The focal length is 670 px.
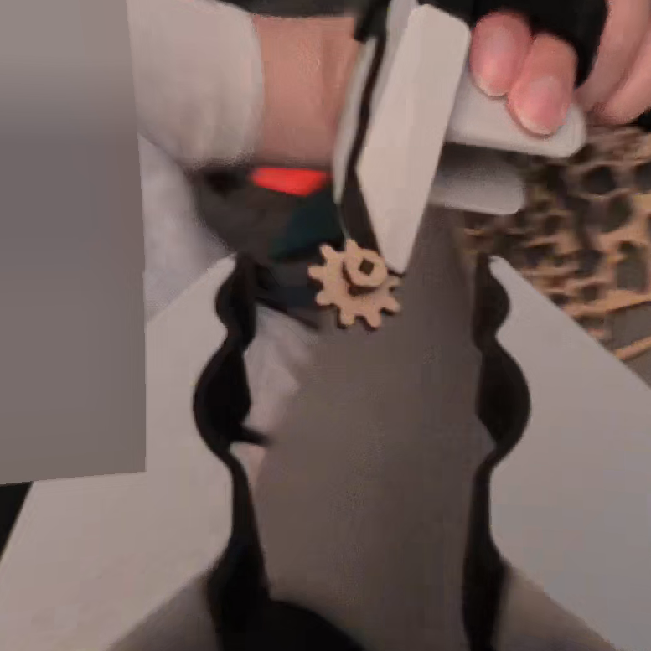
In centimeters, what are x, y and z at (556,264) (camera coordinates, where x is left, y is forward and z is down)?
(-11.0, 31.3, -2.9)

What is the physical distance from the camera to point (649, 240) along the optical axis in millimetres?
293

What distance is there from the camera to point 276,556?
32.7 centimetres

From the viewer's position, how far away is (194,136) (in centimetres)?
43.8

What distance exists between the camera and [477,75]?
0.172m

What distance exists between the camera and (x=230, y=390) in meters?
0.108

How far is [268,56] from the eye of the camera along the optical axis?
438 millimetres

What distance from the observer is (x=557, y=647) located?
0.067 m

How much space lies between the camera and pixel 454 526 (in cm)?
27.6

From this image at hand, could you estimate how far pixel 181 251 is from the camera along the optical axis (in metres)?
0.414
